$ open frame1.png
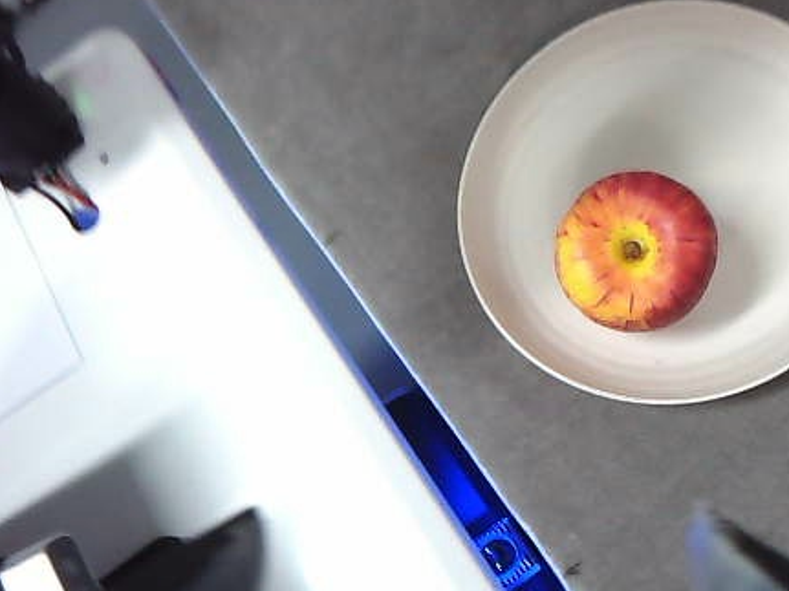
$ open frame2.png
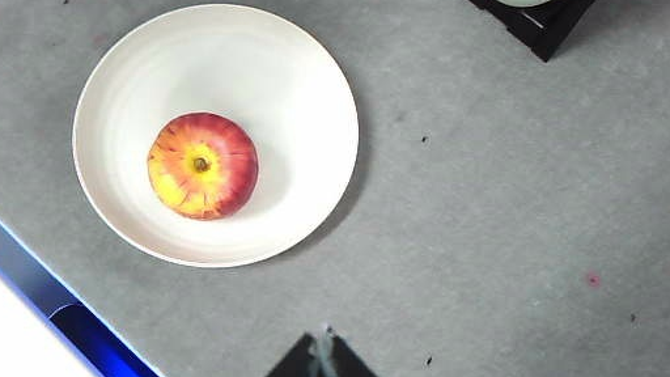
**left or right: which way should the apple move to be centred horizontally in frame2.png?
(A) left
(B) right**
B

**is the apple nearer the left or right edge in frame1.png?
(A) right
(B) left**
A

